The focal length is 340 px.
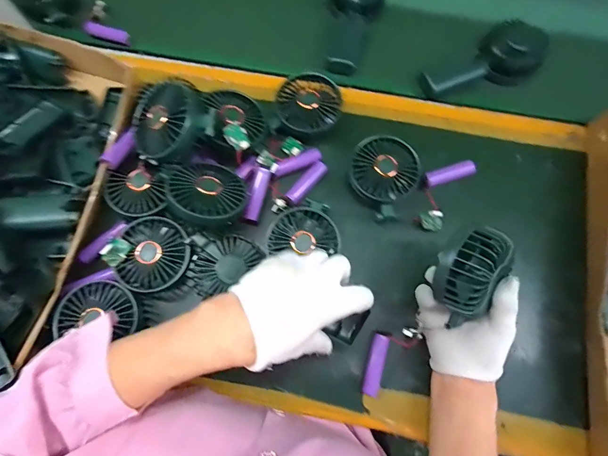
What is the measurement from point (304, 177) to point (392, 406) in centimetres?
29.1

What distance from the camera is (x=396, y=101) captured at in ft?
1.53

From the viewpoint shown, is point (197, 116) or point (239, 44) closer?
point (197, 116)

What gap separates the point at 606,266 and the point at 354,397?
31.8 cm

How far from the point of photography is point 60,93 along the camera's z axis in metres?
0.45

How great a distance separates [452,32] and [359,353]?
1.543ft

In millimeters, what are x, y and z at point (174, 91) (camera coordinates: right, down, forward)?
(-140, -148, 370)

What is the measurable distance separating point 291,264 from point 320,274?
0.03m

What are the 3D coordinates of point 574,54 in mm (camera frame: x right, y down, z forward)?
(462, -297, 585)

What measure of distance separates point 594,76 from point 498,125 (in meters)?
0.27

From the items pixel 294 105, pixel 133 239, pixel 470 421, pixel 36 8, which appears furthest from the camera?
pixel 36 8

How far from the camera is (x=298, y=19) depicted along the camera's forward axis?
1.899ft

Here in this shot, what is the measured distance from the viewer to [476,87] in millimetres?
514

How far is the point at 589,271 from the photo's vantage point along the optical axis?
404mm

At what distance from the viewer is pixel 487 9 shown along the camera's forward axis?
23.89 inches

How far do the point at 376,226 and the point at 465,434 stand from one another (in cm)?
24.6

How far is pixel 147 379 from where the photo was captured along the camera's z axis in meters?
0.26

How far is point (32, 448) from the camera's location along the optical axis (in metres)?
0.24

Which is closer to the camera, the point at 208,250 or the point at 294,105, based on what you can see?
the point at 208,250

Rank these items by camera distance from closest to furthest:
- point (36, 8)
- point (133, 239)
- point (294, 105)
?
point (133, 239) → point (294, 105) → point (36, 8)

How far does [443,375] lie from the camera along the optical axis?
0.36 m

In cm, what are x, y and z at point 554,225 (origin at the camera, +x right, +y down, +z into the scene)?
(31.4, -0.3, 42.9)

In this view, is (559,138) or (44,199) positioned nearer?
(44,199)
